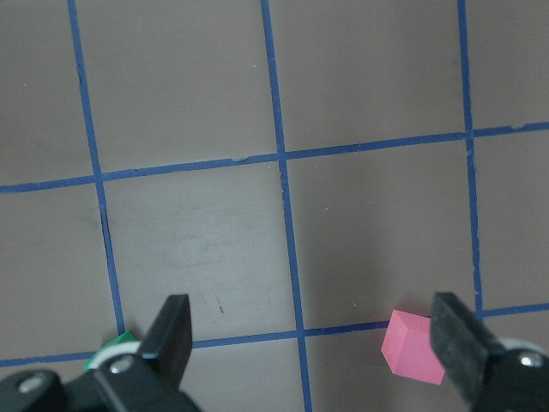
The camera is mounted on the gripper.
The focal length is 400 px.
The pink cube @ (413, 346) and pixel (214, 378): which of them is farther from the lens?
pixel (214, 378)

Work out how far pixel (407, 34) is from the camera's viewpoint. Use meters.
0.493 meters

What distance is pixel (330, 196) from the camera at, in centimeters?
51.5 centimeters

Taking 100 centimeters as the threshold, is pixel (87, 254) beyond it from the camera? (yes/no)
no

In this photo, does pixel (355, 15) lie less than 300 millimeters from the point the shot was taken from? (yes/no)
no

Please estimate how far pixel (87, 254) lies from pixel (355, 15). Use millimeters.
457 millimeters

